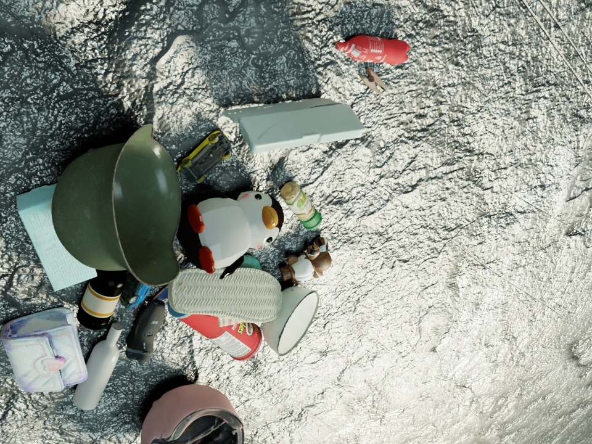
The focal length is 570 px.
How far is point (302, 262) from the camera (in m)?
1.13
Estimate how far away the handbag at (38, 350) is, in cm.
102.3
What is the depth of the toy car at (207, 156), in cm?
94.5
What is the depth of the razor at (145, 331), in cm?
109.1
